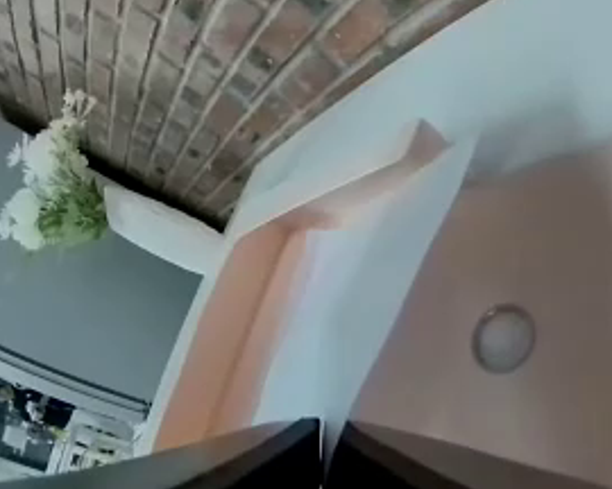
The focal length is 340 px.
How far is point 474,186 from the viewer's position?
174 millimetres

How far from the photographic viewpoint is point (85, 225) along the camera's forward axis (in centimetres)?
40.9

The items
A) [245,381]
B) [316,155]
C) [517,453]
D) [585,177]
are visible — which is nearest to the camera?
[517,453]

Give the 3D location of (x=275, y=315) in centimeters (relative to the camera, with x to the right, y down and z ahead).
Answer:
(-2.5, 5.7, 26.8)

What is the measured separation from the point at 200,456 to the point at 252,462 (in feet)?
0.045

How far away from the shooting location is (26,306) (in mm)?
692

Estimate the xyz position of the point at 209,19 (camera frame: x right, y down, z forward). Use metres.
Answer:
(-0.126, -0.290, 0.393)

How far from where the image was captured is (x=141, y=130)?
70.4 cm

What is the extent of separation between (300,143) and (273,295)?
0.961 ft

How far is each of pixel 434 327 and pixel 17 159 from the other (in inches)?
19.78

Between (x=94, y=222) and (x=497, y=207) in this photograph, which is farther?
(x=94, y=222)

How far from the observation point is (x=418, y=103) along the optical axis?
0.275m

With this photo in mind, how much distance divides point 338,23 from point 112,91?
48.9 cm

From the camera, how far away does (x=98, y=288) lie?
31.01 inches

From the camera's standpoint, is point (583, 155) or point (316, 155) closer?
point (583, 155)

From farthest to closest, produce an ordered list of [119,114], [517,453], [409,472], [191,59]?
1. [119,114]
2. [191,59]
3. [517,453]
4. [409,472]

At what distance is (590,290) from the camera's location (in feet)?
0.329

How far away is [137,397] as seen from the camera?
77.6 centimetres

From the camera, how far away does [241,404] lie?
248 millimetres

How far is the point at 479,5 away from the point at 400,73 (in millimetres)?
104

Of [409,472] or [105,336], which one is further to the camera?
[105,336]

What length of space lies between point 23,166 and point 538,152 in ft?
1.715

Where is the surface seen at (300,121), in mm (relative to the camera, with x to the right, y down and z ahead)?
(-10, -194, 523)
